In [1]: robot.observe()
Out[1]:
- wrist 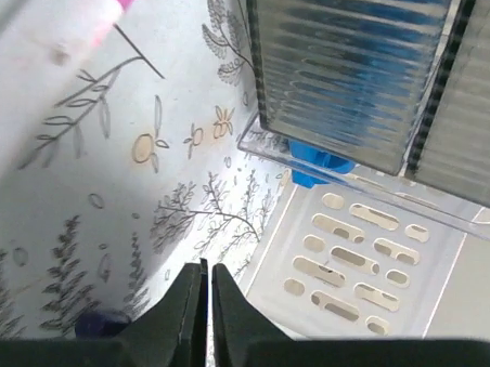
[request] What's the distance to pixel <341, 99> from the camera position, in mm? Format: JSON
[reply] {"estimate_mm": 134}
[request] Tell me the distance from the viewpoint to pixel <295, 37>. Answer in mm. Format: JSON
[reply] {"estimate_mm": 125}
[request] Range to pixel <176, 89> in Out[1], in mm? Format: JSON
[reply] {"estimate_mm": 124}
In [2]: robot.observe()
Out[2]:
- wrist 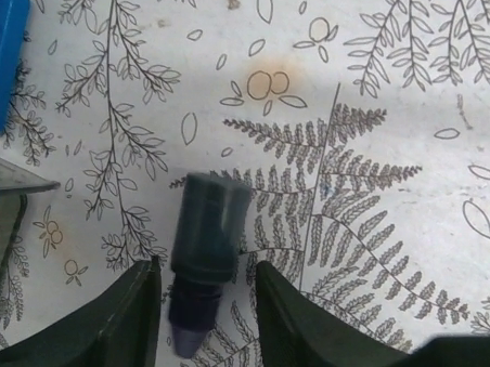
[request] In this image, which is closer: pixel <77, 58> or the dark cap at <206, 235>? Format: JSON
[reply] {"estimate": "dark cap at <206, 235>"}
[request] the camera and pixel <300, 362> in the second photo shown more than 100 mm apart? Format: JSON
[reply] {"estimate": false}
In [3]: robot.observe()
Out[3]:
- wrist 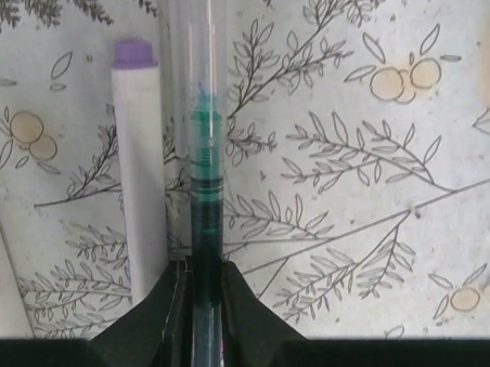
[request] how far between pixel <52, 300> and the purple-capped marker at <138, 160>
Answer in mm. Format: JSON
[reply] {"estimate_mm": 64}
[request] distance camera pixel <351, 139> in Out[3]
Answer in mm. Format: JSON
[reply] {"estimate_mm": 139}
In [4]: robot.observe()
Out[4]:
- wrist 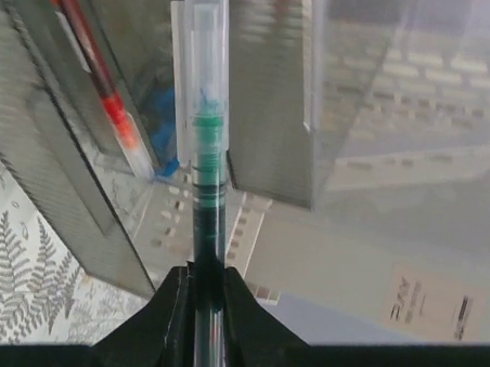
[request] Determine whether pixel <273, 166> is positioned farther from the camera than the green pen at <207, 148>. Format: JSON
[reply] {"estimate": true}
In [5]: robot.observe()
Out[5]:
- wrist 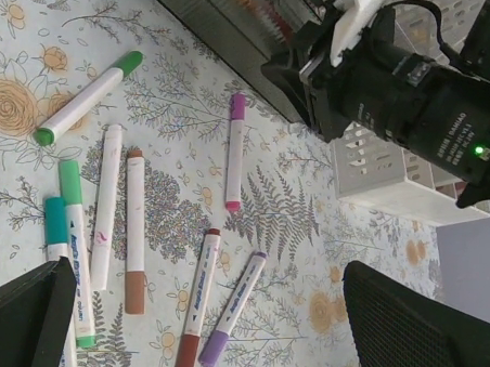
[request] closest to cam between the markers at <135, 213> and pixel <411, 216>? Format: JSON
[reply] {"estimate": "markers at <135, 213>"}
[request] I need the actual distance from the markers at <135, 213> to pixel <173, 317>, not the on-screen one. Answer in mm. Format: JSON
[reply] {"estimate_mm": 86}
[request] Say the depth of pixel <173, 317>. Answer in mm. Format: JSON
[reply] {"estimate_mm": 352}
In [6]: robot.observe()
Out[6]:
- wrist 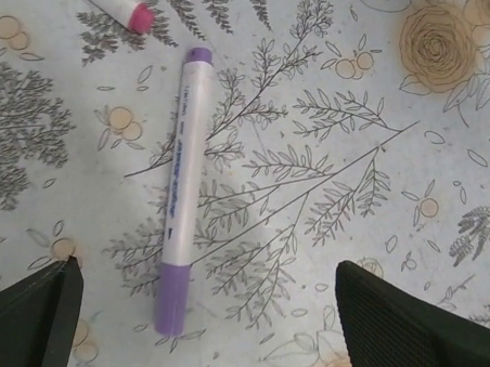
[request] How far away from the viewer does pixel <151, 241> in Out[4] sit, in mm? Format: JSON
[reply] {"estimate_mm": 400}
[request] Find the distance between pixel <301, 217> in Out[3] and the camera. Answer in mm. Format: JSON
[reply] {"estimate_mm": 146}
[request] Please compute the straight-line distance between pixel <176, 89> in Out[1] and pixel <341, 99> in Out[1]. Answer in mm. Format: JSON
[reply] {"estimate_mm": 46}
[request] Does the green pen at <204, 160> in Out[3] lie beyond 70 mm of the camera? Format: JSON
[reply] {"estimate": true}
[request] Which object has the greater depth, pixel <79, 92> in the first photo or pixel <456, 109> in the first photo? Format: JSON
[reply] {"estimate": "pixel <456, 109> in the first photo"}
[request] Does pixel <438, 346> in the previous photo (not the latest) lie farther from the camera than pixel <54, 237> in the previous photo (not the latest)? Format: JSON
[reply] {"estimate": false}
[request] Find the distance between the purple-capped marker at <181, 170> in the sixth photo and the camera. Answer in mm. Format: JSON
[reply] {"estimate_mm": 199}
